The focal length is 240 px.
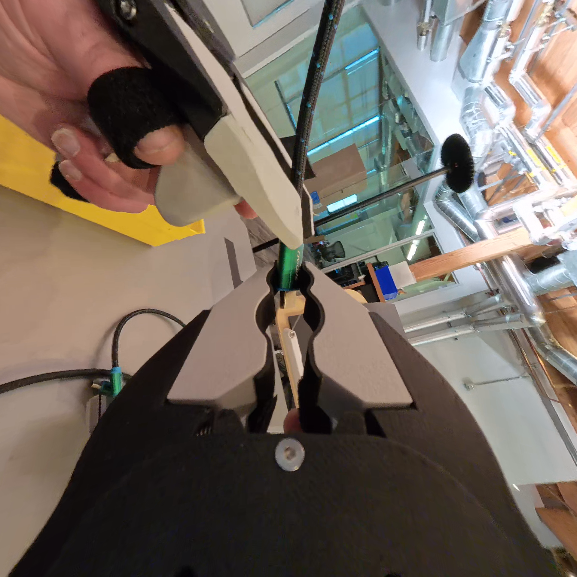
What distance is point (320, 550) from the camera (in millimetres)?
38

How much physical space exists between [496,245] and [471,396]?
263.0 cm

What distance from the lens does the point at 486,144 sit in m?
2.57

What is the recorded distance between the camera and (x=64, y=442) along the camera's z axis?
0.798ft

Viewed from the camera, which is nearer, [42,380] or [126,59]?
[126,59]

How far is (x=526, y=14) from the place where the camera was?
2366mm

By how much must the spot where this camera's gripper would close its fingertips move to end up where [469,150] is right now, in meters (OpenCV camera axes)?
(1.148, -0.860, 1.385)

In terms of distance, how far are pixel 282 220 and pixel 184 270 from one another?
0.46 m

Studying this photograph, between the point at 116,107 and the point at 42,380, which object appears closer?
the point at 116,107

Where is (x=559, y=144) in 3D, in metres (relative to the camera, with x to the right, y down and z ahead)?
(2.842, -1.517, 2.542)

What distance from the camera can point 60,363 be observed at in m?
0.26

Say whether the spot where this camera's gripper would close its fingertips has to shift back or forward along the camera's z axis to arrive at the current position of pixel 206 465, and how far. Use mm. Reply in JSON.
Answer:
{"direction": "back", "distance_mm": 105}

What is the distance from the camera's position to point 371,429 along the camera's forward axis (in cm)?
6.1

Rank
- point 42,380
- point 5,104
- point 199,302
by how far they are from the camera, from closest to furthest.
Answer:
point 5,104
point 42,380
point 199,302

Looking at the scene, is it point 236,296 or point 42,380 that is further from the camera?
point 42,380

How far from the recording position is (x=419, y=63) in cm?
318.0

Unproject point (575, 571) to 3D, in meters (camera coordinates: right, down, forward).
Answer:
(5.230, 5.153, 4.404)

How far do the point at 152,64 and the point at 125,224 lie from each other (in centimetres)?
34.3

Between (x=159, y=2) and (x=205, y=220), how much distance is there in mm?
615

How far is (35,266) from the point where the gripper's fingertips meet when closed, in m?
0.30

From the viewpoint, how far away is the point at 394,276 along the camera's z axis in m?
1.75

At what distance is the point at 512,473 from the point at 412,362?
17.527 feet

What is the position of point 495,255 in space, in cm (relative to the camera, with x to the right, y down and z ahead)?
(211.6, -33.3, 247.2)

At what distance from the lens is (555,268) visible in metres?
2.22

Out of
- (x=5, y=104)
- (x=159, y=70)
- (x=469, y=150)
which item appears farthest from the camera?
(x=469, y=150)

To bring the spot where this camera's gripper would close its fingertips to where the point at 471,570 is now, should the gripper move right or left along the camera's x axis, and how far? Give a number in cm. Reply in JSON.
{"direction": "right", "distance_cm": 2.8}

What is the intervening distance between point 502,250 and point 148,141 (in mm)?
3216
